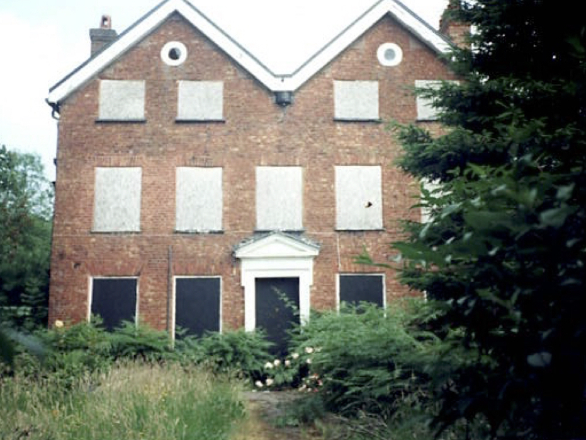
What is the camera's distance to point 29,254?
25405 mm

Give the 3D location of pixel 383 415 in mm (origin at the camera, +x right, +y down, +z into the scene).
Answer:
(1104, 2373, 7646)

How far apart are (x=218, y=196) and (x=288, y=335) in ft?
13.6

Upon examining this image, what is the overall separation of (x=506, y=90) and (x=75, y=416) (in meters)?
6.79

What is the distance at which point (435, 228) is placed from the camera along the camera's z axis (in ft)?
9.27

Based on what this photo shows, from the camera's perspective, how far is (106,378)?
864 centimetres

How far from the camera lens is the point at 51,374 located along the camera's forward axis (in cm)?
853

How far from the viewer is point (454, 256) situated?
8.51 feet

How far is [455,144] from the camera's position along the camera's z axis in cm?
920

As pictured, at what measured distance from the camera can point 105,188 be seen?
16848 millimetres

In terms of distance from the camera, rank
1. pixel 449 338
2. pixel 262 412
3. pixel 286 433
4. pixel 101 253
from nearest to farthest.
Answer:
pixel 449 338 < pixel 286 433 < pixel 262 412 < pixel 101 253

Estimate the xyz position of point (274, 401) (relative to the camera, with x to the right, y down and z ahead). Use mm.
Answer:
(-331, 3189, 11043)

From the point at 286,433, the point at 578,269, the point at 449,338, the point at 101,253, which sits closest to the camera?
the point at 578,269

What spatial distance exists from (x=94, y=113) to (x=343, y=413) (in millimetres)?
11966

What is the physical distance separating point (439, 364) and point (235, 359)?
1285cm

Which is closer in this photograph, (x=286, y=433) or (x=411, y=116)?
(x=286, y=433)

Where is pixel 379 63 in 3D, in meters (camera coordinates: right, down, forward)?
(2.46, -4.46, 17.91)

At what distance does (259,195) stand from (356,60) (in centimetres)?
480

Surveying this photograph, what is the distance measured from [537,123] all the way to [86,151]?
15.9 metres

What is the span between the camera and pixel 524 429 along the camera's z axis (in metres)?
2.69

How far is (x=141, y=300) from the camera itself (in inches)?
647

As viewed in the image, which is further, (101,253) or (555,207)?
(101,253)

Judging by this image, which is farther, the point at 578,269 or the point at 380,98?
the point at 380,98
